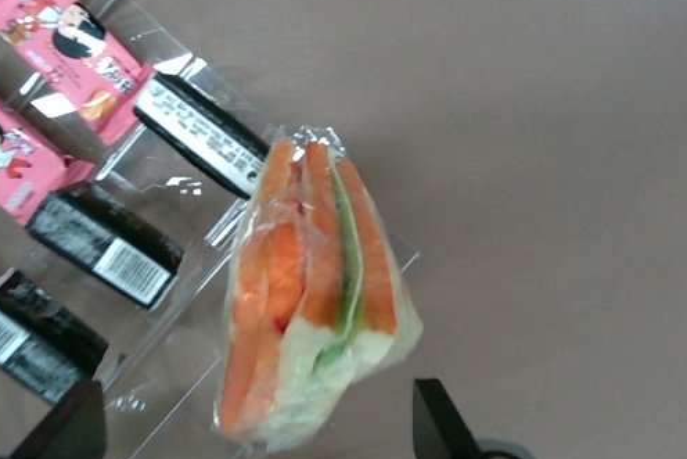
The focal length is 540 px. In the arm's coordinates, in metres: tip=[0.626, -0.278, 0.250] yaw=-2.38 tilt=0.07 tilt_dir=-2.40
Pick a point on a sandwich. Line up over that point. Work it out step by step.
Sandwich: pixel (315, 286)
Going straight down, the gripper lands at: (263, 356)
Error right in the picture ≈ 0.016 m
Error up in the picture ≈ 0.024 m
Picture right, in the arm's axes = (cos(yaw), sin(yaw)) = (cos(-2.38), sin(-2.38)) = (-0.724, -0.690)
Picture up, in the arm's axes = (-sin(yaw), cos(yaw)) = (0.690, -0.724)
Move = error right × picture right + error up × picture up = 0.016 × (-0.724, -0.690) + 0.024 × (0.690, -0.724) = (0.005, -0.028) m
Target = tip + move = (0.626, -0.278) + (0.005, -0.028) = (0.631, -0.306) m
Length of the move = √(0.005² + (-0.028)²) = 0.028 m
Lined up already (within 0.02 m)? 0.028 ≥ 0.02, so no
